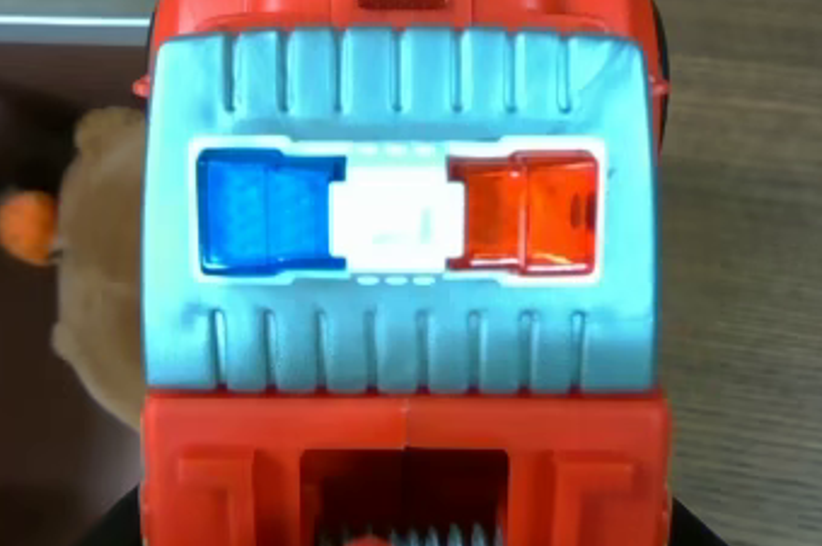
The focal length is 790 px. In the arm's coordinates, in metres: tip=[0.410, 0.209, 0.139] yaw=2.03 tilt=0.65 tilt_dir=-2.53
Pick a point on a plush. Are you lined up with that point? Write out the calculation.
Plush: at (97, 337)
Going straight down, the gripper lands at: (402, 500)
Error right in the image ≈ -0.082 m
Error up in the image ≈ 0.024 m
Image right, in the arm's axes = (cos(yaw), sin(yaw)) = (cos(2.03), sin(2.03)) = (-0.443, 0.896)
Image up, in the arm's axes = (-sin(yaw), cos(yaw)) = (-0.896, -0.443)
Move = error right × image right + error up × image up = -0.082 × (-0.443, 0.896) + 0.024 × (-0.896, -0.443) = (0.015, -0.084) m
Goal = tip + move = (0.410, 0.209) + (0.015, -0.084) = (0.425, 0.125) m
Distance to move = √(0.015² + (-0.084)²) = 0.085 m
Lined up (within 0.02 m)? 0.085 ≥ 0.02, so no
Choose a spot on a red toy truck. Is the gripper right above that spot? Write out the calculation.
Red toy truck: at (407, 80)
Going straight down, the gripper lands at: (402, 500)
Error right in the image ≈ 0.005 m
Error up in the image ≈ 0.039 m
Image right, in the arm's axes = (cos(yaw), sin(yaw)) = (cos(2.03), sin(2.03)) = (-0.443, 0.896)
Image up, in the arm's axes = (-sin(yaw), cos(yaw)) = (-0.896, -0.443)
Move = error right × image right + error up × image up = 0.005 × (-0.443, 0.896) + 0.039 × (-0.896, -0.443) = (-0.037, -0.013) m
Goal = tip + move = (0.410, 0.209) + (-0.037, -0.013) = (0.373, 0.196) m
Distance to move = √((-0.037)² + (-0.013)²) = 0.039 m
Lined up (within 0.02 m)? 0.039 ≥ 0.02, so no
